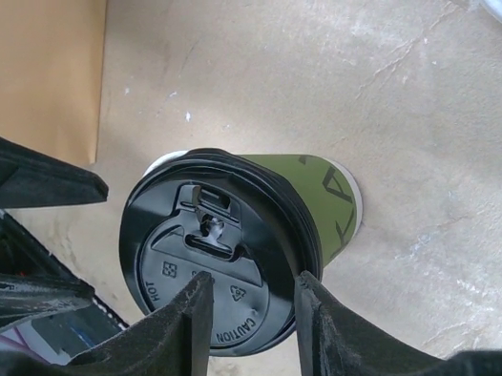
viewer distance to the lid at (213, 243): 16.2 centimetres.
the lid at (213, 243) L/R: Left.
